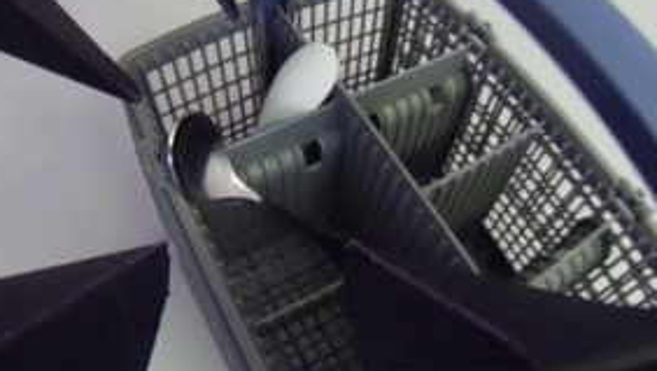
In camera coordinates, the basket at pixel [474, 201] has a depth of 9 inches.
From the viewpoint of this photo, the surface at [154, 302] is 4 inches away.
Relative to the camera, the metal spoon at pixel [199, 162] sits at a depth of 7 inches.
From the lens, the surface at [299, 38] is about 8 inches away.
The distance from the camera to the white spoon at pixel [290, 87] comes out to 8 inches.
